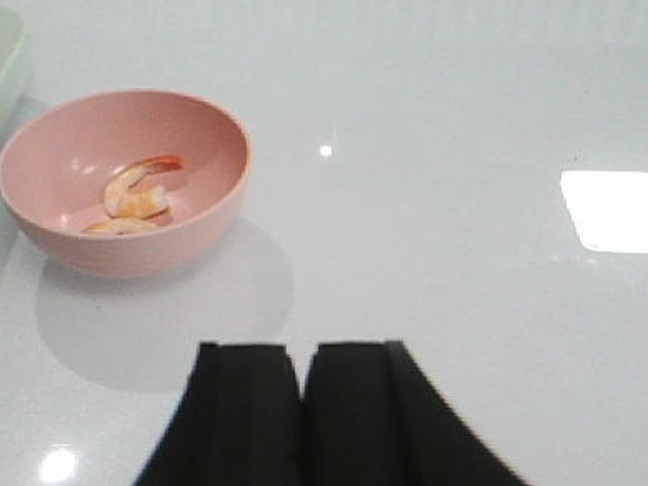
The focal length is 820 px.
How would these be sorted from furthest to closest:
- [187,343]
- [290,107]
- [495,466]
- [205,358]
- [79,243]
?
[290,107]
[187,343]
[79,243]
[205,358]
[495,466]

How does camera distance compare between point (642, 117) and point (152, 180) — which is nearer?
point (152, 180)

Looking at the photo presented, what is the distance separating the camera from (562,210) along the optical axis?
501 mm

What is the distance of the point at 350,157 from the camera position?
533mm

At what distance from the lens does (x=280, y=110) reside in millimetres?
570

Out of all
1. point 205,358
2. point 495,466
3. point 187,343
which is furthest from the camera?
point 187,343

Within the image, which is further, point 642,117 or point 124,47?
point 124,47

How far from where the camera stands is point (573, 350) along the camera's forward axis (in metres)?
0.420

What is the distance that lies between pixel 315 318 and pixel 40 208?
15.9 cm

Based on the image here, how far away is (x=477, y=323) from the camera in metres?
0.429

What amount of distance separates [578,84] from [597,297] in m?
0.224

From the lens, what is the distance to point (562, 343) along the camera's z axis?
1.385ft

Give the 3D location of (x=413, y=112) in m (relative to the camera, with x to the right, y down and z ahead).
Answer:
(0.063, -0.092, 0.575)

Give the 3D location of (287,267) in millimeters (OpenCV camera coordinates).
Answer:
(-20, 13, 454)

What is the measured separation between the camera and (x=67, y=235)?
0.378 m

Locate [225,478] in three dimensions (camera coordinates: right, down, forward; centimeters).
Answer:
(-1.0, 2.3, 8.3)

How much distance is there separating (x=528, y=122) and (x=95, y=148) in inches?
11.56

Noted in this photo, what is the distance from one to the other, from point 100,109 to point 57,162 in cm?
4.0

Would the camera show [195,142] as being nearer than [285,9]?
Yes

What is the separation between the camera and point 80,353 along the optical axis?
0.404 meters

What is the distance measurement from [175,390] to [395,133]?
0.815 ft

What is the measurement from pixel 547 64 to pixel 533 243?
0.698 ft

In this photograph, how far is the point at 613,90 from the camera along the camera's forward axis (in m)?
0.605
